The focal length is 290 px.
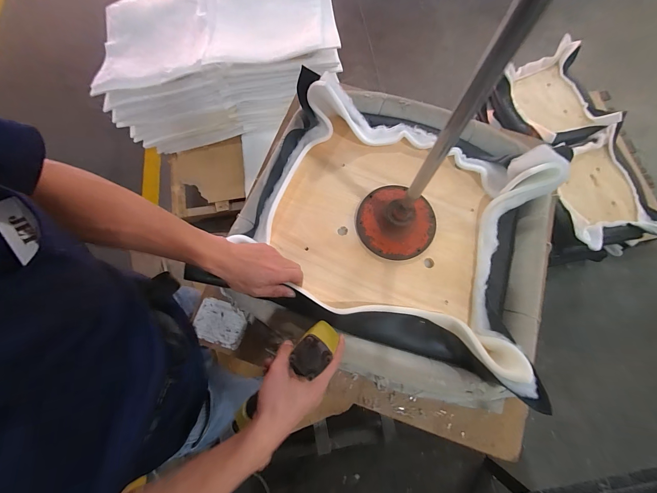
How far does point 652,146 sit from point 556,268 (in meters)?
0.98

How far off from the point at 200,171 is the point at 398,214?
155.3cm

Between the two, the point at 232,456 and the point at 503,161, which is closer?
the point at 232,456

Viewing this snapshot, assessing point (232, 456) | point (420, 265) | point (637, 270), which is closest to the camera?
point (232, 456)

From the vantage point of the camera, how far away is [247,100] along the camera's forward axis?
1450 millimetres

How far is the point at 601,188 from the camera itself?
51.72 inches

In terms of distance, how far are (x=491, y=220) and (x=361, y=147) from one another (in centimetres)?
29.0

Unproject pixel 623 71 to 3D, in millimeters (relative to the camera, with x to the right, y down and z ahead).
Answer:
(1803, -1073, 1754)

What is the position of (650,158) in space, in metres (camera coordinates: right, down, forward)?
(1.917, -0.524, 1.707)

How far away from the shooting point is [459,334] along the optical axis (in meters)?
0.45

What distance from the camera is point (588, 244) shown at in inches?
46.08

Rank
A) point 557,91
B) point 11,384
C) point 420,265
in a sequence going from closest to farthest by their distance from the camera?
1. point 11,384
2. point 420,265
3. point 557,91

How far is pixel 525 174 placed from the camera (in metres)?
0.49

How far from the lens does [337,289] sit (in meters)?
0.51

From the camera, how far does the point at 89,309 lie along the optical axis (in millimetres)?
260

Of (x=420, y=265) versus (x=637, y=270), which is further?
(x=637, y=270)

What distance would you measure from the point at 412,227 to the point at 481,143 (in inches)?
9.94

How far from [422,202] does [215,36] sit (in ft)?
4.75

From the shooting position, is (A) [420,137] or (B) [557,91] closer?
(A) [420,137]

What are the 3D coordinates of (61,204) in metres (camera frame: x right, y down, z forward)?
(-0.291, -0.046, 0.313)

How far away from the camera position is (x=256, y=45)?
1310mm

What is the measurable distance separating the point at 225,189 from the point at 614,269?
2363 mm

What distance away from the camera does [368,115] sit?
624mm
